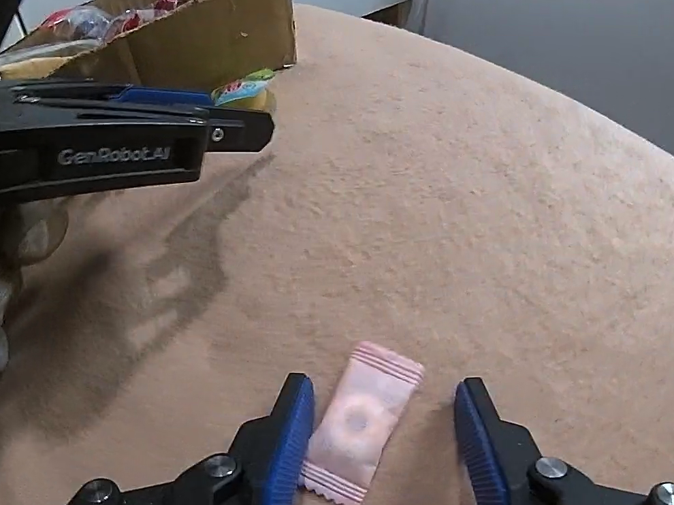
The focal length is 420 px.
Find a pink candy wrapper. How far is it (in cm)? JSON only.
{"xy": [360, 427], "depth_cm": 11.5}
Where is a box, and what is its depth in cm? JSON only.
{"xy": [214, 22], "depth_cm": 18.3}
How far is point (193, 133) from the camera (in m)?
0.104
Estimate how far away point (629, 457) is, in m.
0.110
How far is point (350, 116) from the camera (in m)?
0.204
